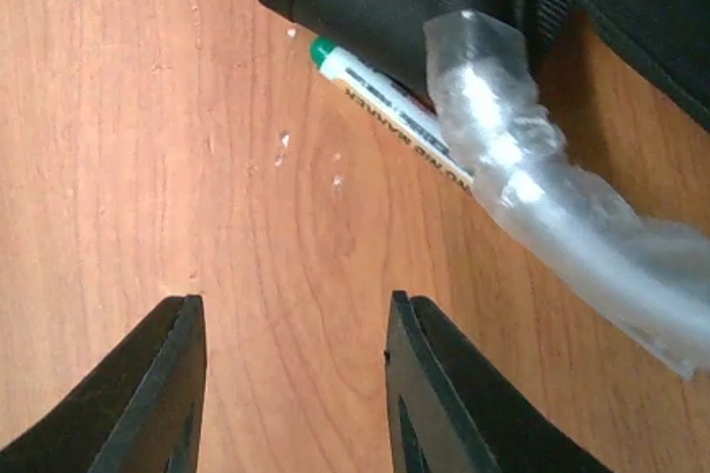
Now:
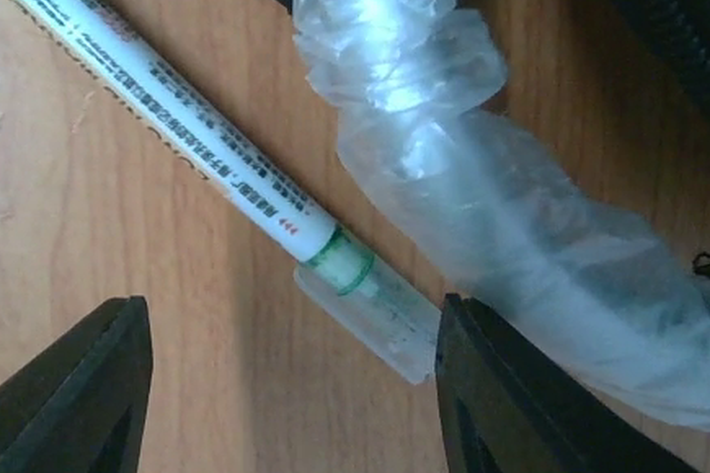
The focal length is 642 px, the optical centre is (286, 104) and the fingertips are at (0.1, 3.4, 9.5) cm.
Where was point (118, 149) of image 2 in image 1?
[422, 195]
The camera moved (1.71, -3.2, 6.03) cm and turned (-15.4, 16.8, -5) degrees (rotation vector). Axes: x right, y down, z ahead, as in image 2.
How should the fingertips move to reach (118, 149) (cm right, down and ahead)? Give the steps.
Match in image 1: (422, 195)
Lens distortion: small
Without the rotation = (422, 195) rotated by (15.4, -16.8, 5) degrees = (230, 23)
Parallax in y = 23 − 149 = -126 px
Pixels from centre = 23 − 104 = -81 px
Depth = (focal length × move down − pixels from centre × move ahead) / parallax = (642 × (-3.2) − (-81) × 6.03) / (-126) = (-2054.4 − (-488.43)) / (-126) = -1565.97 / (-126) = 12.4 cm
Right of the camera = (x − centre x) × depth / focal length = (118 − 286) × 12.4 / 642 = -3.2 cm
Down from the camera = (y − centre y) × depth / focal length = (149 − 104) × 12.4 / 642 = 0.9 cm
From the fingertips = (right, down, depth) − fingertips = (-3.2, 0.9, 12.4) − (0.1, 3.4, 9.5) = (-3.3, -2.5, 2.9) cm
Between the fingers? no
